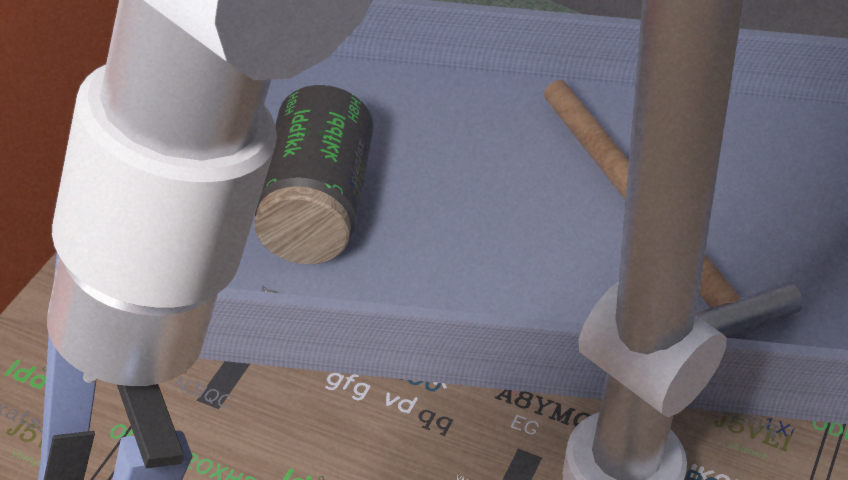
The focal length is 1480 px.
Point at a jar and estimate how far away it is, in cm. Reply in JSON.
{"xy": [314, 175], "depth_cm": 119.9}
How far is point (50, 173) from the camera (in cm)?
167.8
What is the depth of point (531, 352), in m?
1.13
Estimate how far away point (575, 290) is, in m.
1.24
